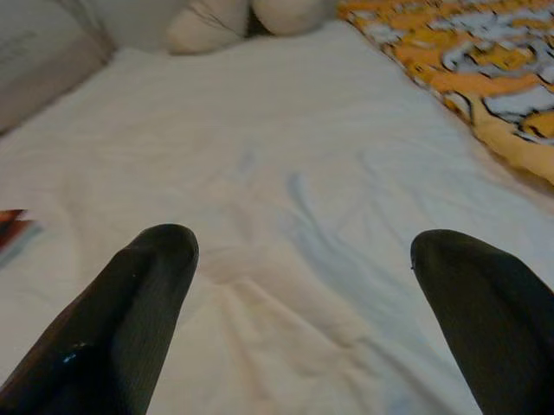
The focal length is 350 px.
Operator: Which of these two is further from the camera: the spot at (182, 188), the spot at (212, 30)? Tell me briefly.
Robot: I think the spot at (212, 30).
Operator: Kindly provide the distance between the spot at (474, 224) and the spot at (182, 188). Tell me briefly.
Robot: Around 333 mm.
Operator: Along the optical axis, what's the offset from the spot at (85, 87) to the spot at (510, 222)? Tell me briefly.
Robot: Close to -587 mm.
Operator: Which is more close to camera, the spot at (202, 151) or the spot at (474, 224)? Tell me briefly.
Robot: Pretty sure it's the spot at (474, 224).
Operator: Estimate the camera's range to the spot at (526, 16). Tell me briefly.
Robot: Maybe 793 mm.
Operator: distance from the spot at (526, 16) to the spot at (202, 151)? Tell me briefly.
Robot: Straight line: 802 mm.
